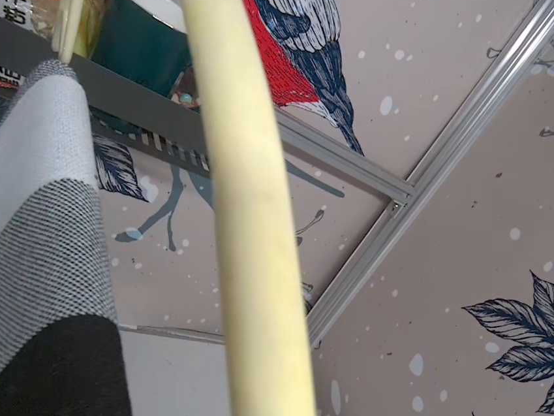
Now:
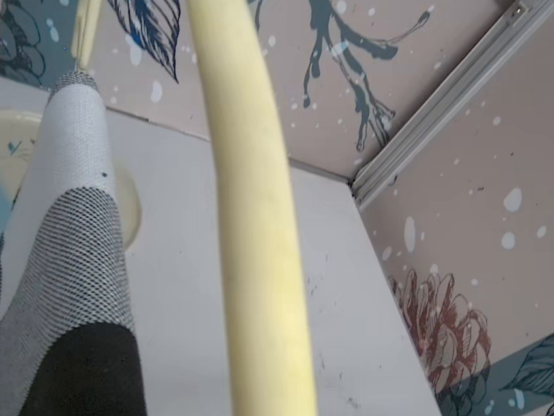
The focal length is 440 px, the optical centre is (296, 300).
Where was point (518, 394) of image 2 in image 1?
out of view
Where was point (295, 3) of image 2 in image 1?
[200, 215]
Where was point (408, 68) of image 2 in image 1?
[316, 251]
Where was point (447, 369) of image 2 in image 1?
out of view
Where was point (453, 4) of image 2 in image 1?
[342, 203]
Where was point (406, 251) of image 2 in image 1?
[334, 414]
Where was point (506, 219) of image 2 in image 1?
[413, 383]
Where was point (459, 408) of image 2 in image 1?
out of view
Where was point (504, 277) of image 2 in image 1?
out of view
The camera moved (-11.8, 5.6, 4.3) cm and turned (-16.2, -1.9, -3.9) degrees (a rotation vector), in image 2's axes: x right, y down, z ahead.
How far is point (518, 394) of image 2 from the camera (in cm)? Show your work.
In image 1: out of view, so can't triangulate
Depth by eye ≈ 69.1 cm
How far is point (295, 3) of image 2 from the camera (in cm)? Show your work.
In image 1: (200, 215)
Lens distortion: small, but non-square pixels can throw off triangulation
Depth by eye ≈ 64.1 cm
